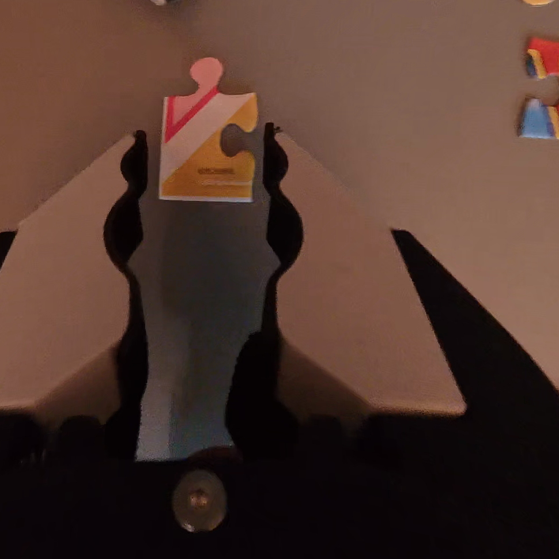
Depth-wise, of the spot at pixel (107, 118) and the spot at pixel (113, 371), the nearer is the spot at pixel (113, 371).
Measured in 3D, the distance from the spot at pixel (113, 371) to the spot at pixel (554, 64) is 0.158 m.
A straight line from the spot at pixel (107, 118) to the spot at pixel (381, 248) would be 0.118 m long.
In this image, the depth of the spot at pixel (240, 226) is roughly 0.159 m.
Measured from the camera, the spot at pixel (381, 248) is 0.094 m away.
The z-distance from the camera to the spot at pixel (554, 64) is 0.149 m.
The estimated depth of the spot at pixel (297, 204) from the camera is 0.101 m.
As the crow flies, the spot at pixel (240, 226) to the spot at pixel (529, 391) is 0.102 m.
